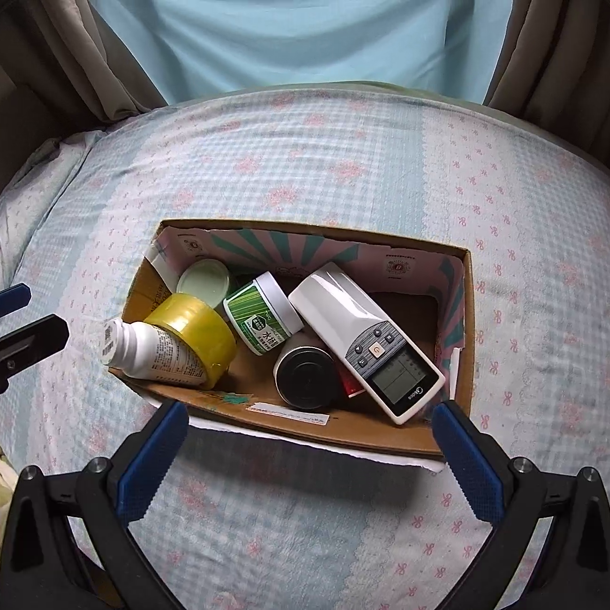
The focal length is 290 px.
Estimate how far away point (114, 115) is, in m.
0.62
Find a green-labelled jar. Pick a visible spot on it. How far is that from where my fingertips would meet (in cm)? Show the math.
Where the fingertips would meet: pixel (309, 397), depth ≈ 12.9 cm
Green-labelled jar: pixel (263, 311), depth ≈ 25.7 cm
Forward = object depth − fingertip depth = 25.7 − 12.9 = 12.8 cm
Right of the fingertips ≈ -4.0 cm
Down from the fingertips ≈ -4.3 cm
Total distance = √(forward² + right² + down²) = √(12.8² + (-4.0)² + (-4.3)²) = 14.1 cm
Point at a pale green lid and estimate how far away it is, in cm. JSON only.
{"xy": [205, 284], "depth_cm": 30.0}
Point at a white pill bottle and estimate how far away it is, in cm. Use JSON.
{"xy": [153, 350], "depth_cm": 21.4}
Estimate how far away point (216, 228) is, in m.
0.27
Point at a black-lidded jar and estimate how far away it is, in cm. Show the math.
Position in the image: (307, 370)
Edges: (275, 384), (334, 362)
Apparent size = √((334 − 275)² + (384 − 362)²) = 63 px
Real size ≈ 5.4 cm
Depth = focal length × real size / apparent size = 290 × 5.4 / 63 = 24.9 cm
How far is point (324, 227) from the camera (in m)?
0.24
